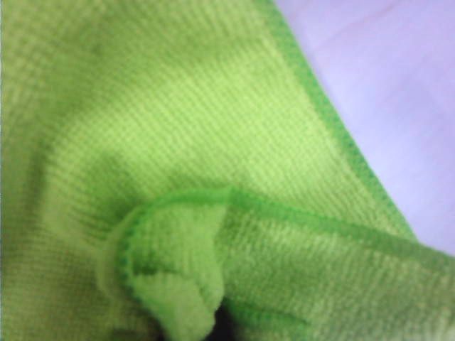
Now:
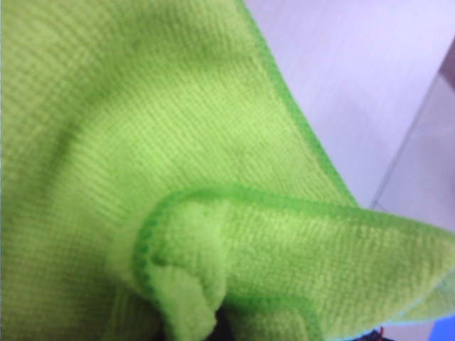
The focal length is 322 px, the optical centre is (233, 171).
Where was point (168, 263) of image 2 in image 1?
moved
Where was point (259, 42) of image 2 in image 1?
moved
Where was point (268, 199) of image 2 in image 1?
moved
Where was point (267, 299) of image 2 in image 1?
moved
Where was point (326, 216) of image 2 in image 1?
moved
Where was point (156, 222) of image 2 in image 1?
moved
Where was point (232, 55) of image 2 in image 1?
moved
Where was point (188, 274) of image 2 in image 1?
moved
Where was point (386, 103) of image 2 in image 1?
out of view
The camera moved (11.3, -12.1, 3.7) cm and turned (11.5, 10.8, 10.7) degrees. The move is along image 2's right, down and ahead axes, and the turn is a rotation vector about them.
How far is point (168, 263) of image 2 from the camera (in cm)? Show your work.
Same point in image 1: it moved, so can't triangulate
Depth by eye ≈ 7.6 cm
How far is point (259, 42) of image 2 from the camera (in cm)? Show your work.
Same point in image 1: it moved, so can't triangulate
Depth by eye ≈ 10.7 cm
